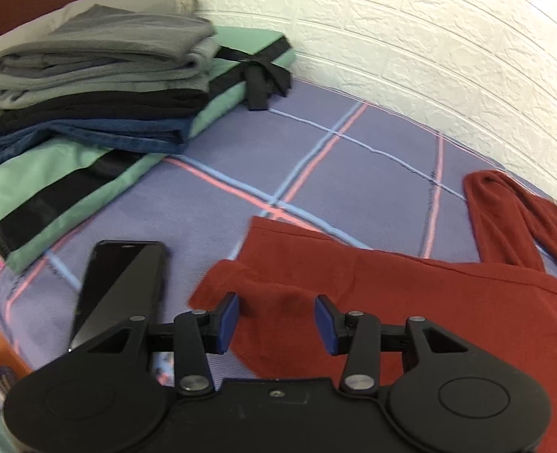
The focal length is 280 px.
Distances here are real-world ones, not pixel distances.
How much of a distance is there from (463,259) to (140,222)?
308 mm

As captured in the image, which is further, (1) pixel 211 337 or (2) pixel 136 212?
(2) pixel 136 212

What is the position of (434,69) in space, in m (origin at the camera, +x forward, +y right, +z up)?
(0.394, 0.282, 0.286)

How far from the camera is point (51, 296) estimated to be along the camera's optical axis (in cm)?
16.6

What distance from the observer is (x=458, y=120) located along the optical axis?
0.432 metres

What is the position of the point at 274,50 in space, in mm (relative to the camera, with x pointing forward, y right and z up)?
(395, -6, 288)

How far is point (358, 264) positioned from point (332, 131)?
0.209 meters

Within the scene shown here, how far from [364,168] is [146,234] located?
0.780 ft

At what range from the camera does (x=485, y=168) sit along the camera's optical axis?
36.3cm

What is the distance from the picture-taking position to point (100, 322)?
163 mm

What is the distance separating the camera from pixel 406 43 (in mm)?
387

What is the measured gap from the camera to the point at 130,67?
0.217 m

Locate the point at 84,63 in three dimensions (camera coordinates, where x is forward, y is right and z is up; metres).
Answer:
(0.199, -0.197, 0.168)

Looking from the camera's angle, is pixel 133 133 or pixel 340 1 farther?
pixel 340 1

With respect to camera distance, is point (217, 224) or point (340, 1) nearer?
point (217, 224)

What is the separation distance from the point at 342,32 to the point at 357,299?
1.580ft

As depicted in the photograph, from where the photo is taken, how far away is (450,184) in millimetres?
315

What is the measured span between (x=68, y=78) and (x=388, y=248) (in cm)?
36.1

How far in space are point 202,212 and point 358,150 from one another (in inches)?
8.01

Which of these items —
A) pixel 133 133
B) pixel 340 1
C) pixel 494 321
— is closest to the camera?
pixel 494 321

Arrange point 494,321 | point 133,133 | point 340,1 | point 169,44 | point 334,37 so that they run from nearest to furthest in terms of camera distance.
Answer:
point 494,321, point 169,44, point 133,133, point 340,1, point 334,37

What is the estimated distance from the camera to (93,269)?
7.38 inches

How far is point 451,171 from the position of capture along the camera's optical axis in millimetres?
337
